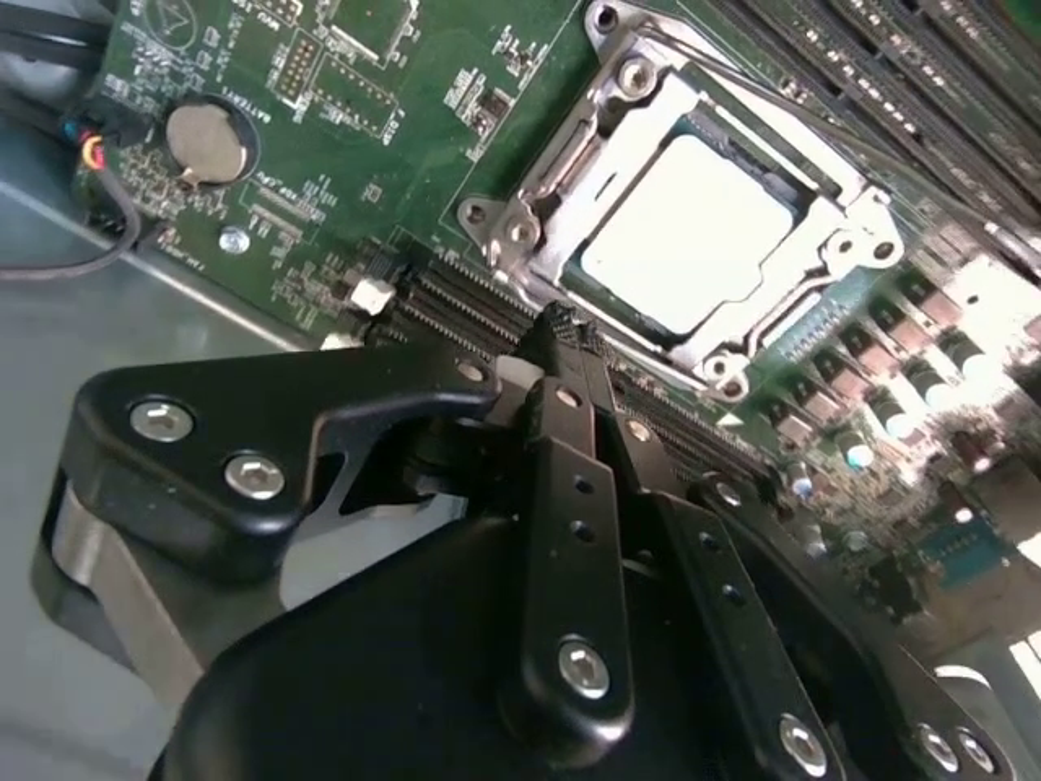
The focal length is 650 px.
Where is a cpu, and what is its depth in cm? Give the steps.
Position in the image: (692, 226)
Edges: (638, 310), (743, 171)
Apparent size = √((743 - 638)² + (310 - 171)²) = 174 px
Physical size ≈ 4.3 cm
Depth = focal length · physical size / apparent size = 650 · 4.3 / 174 = 16.1 cm
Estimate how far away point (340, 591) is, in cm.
6.7
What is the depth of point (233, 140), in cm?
16.1
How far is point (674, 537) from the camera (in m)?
0.091
